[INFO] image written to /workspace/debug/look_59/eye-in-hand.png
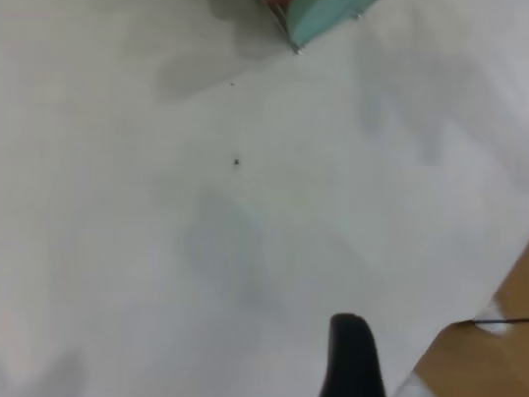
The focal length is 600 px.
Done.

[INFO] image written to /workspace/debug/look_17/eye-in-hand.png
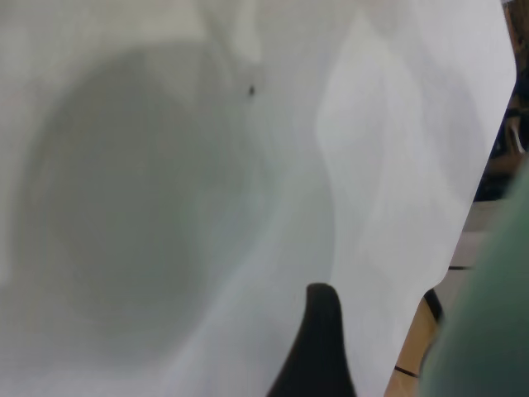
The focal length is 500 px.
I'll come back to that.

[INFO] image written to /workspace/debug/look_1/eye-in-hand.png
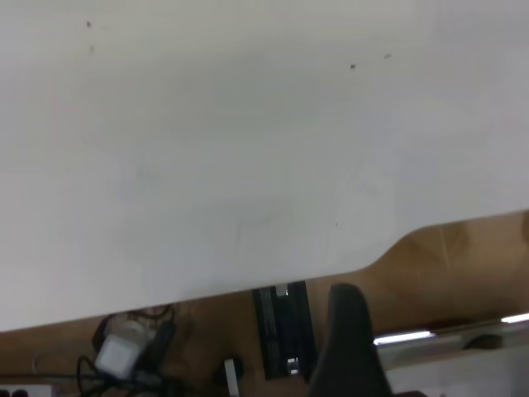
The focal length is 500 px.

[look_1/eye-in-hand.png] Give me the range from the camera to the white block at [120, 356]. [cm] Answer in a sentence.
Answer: It's about 109.9 centimeters away.
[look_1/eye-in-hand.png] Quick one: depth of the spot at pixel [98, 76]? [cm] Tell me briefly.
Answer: Around 40.1 centimeters.
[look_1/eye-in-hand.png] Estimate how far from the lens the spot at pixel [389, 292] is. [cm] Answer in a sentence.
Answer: It's roughly 117.0 centimeters from the lens.
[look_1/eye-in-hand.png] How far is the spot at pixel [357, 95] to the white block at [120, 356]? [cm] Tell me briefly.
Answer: approx 90.2 centimeters
